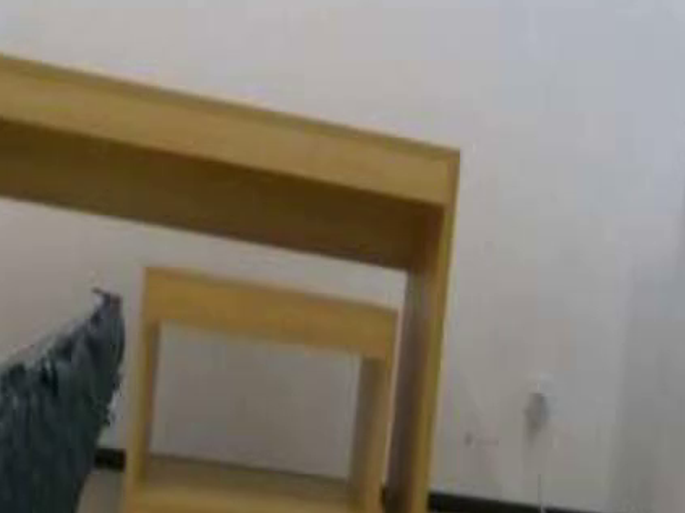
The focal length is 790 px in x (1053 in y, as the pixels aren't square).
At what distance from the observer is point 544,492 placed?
2.419 metres

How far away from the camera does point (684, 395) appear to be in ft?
6.669

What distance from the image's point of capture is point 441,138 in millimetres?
2386

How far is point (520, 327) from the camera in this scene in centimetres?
241.4

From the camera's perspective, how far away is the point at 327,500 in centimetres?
188.8

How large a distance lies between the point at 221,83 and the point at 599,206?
3.932 ft

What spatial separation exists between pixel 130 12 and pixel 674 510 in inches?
71.42

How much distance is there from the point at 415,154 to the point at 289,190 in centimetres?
34.3

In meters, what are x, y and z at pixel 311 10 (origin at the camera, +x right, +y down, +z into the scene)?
(-0.086, -0.535, 2.334)

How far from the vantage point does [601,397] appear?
8.013ft

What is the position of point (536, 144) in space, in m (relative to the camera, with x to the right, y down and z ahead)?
(0.605, -0.258, 2.426)

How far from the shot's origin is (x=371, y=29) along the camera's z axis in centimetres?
235.9

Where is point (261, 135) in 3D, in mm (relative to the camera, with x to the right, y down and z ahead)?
(-172, -193, 1710)

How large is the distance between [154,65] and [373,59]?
628 mm

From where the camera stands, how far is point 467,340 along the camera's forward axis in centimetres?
239.3

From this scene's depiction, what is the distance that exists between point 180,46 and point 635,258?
58.18 inches

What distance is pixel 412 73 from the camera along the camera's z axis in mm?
2374

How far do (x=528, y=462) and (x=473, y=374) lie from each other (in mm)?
279
